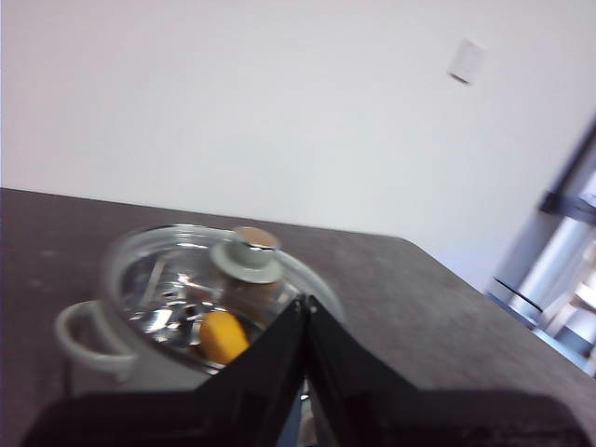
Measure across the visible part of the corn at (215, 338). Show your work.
Physical size ~ 4.6 cm
Edges: (200, 347), (241, 325)
Size in the image = sqrt((241 - 200)**2 + (347 - 325)**2) = 47 px
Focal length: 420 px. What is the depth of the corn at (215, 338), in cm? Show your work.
Distance from the camera = focal length * physical size / size in the image = 420 * 4.6 / 47 = 41.1 cm
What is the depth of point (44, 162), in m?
0.711
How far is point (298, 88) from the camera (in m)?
0.866
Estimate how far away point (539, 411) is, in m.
0.054
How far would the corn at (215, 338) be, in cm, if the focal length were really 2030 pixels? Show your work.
Distance from the camera = focal length * physical size / size in the image = 2030 * 4.6 / 47 = 198.7 cm
